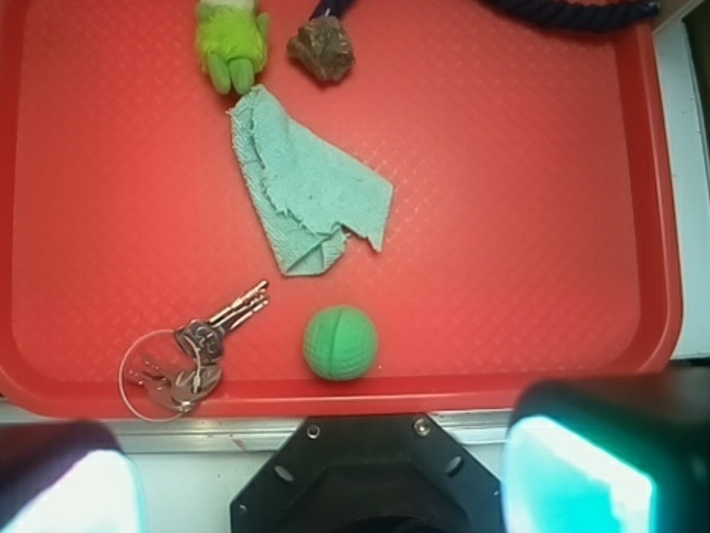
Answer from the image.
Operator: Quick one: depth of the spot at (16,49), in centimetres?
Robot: Its depth is about 28.4 cm.
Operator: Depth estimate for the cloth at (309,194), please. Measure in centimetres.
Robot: 27.7 cm.
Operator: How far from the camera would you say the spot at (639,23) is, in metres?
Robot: 0.307 m, roughly.
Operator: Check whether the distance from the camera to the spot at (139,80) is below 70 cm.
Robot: yes
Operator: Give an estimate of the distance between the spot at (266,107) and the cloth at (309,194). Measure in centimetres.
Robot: Just about 5.2 cm.
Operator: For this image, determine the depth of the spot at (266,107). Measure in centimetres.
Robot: Looks like 27.0 cm.
